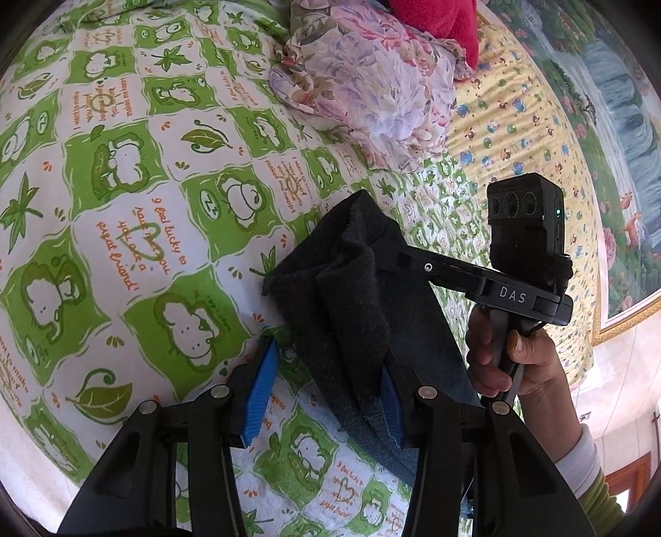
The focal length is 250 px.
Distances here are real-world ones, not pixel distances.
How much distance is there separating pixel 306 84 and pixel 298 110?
0.152ft

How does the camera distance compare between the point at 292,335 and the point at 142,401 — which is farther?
the point at 292,335

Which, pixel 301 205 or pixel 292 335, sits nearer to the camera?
pixel 292 335

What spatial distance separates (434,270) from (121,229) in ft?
0.51

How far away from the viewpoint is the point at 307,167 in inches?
6.36

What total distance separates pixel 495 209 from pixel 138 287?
24.7 cm

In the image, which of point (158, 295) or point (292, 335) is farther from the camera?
point (292, 335)

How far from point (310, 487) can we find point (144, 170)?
0.17 metres

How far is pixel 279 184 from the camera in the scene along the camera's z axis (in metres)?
0.14

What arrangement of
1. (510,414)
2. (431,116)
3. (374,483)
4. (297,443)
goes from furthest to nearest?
(431,116), (374,483), (297,443), (510,414)

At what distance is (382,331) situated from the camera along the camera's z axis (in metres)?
0.11

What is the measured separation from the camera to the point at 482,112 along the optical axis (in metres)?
0.40

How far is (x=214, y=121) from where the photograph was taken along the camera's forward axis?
4.38 inches

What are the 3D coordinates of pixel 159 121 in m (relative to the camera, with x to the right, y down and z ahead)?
(-0.081, -0.076, 0.087)

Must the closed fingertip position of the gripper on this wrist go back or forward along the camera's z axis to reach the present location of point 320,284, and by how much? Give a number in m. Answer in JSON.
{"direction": "back", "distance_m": 0.020}

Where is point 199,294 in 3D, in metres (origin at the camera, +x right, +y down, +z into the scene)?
(-0.049, 0.007, 0.090)

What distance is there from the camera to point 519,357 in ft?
0.41

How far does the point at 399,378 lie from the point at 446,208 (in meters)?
0.47

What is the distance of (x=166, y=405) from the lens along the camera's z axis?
0.225 feet

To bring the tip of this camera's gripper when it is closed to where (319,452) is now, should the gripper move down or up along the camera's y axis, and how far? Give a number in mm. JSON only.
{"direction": "down", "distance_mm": 54}

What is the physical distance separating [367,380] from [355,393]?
1.1 cm

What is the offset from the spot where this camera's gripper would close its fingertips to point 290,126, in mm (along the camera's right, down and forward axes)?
(-25, -145, 31)

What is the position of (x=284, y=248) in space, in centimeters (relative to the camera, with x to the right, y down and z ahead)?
(-2.1, -1.5, 12.8)

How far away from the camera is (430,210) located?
14.68 inches

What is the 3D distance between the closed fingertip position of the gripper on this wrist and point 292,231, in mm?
62

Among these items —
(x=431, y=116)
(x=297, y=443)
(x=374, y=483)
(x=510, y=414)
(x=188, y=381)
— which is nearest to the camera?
(x=510, y=414)

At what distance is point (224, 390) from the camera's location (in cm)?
7.5
